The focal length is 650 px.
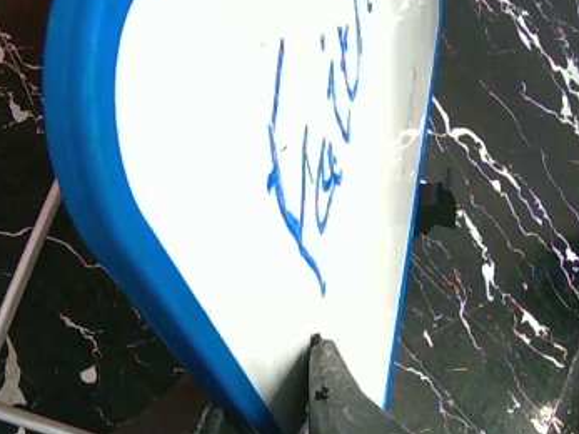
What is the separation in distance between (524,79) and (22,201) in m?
0.331

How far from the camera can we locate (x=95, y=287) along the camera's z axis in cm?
23.0

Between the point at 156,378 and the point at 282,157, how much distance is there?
0.449 ft

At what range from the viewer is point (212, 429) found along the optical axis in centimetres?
9.1

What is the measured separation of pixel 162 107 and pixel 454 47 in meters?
0.352

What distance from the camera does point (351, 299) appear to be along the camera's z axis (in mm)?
185

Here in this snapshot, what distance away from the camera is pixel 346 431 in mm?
92

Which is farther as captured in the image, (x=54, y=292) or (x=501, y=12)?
(x=501, y=12)

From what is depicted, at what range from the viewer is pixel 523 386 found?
0.340 m

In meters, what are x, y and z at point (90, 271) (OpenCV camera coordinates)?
(-0.071, 0.020, 0.231)

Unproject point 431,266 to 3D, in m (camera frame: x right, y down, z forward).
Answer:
(0.072, 0.025, 0.330)

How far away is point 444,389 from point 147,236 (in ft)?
0.862

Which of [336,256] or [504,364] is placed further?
[504,364]

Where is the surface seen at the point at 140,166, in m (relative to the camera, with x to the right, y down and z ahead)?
(-0.017, -0.006, 0.074)

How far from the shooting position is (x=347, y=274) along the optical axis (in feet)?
0.585

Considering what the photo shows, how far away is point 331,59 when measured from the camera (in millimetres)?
153

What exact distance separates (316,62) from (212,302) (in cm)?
6.8

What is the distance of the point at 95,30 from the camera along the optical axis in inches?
2.57

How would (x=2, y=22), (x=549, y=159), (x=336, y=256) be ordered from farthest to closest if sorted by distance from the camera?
(x=549, y=159), (x=2, y=22), (x=336, y=256)

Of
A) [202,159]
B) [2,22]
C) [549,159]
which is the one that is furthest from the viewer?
[549,159]

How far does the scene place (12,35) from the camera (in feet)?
0.803

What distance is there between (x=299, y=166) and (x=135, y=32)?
2.56 inches

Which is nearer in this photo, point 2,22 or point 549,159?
point 2,22
